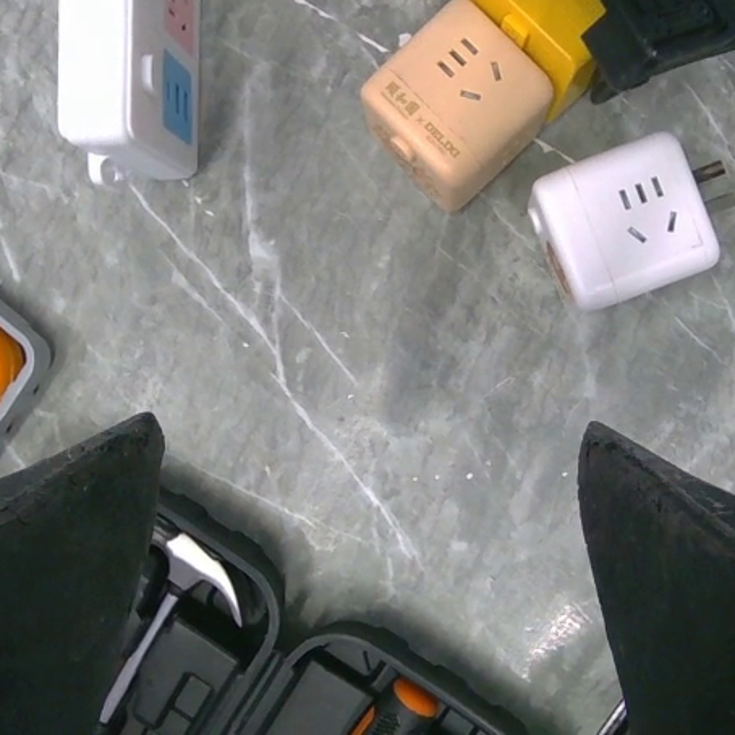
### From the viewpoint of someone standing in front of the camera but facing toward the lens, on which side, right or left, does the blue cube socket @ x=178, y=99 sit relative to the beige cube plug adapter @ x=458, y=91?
right

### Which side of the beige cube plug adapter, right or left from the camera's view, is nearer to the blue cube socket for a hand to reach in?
left

